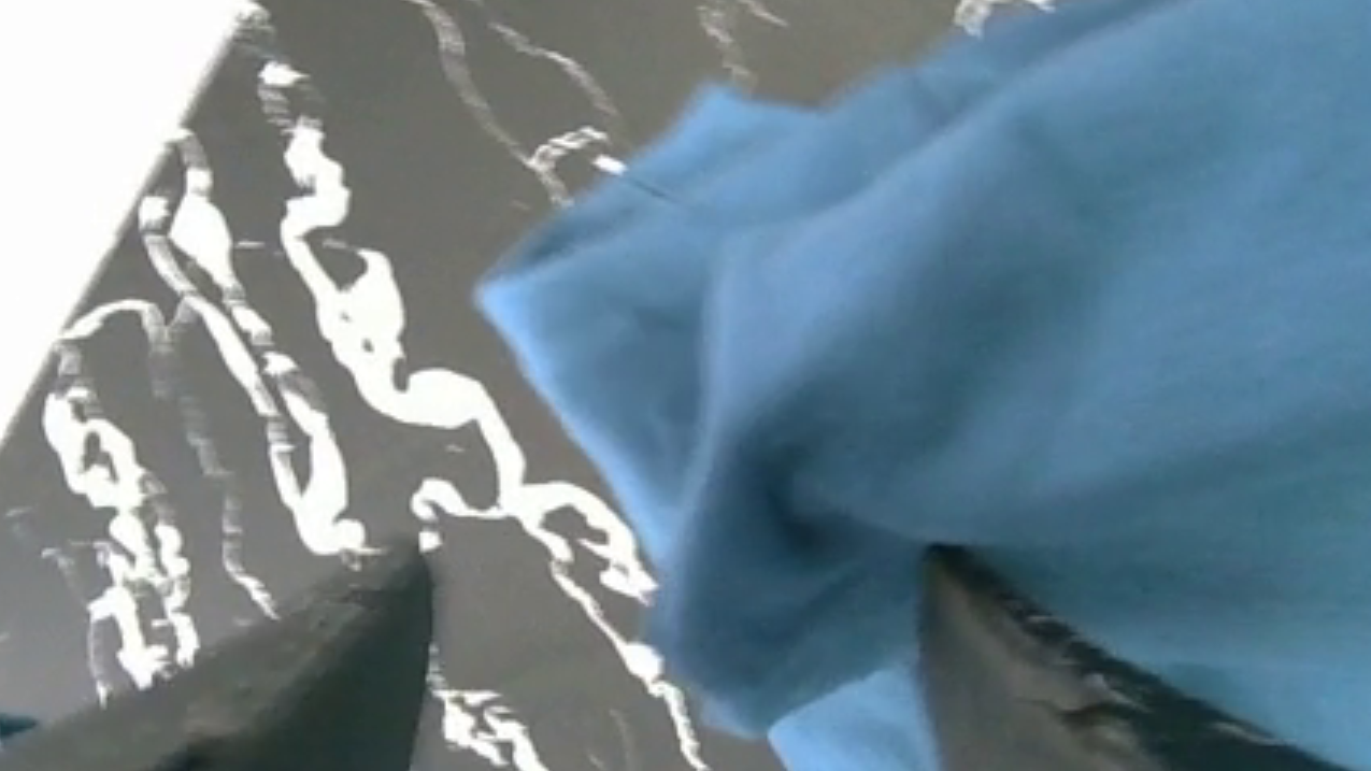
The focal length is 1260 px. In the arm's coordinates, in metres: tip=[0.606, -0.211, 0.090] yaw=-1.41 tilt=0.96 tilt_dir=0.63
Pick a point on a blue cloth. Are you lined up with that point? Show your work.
Blue cloth: pixel (1259, 291)
Where the gripper would land if lowered straight down: (687, 576)
Gap right in the image ≈ 0.060 m
Gap up in the image ≈ 0.033 m
Image right, in the arm's axes = (cos(yaw), sin(yaw)) = (cos(-1.41), sin(-1.41)) = (0.160, -0.987)
Image up, in the arm's axes = (-sin(yaw), cos(yaw)) = (0.987, 0.160)
Move = gap right · image right + gap up · image up = 0.060 · (0.160, -0.987) + 0.033 · (0.987, 0.160) = (0.042, -0.054) m
Goal = tip + move = (0.606, -0.211) + (0.042, -0.054) = (0.648, -0.265) m
Distance to move = √(0.042² + (-0.054)²) = 0.068 m
Lined up (within 0.02 m)? 0.068 ≥ 0.02, so no
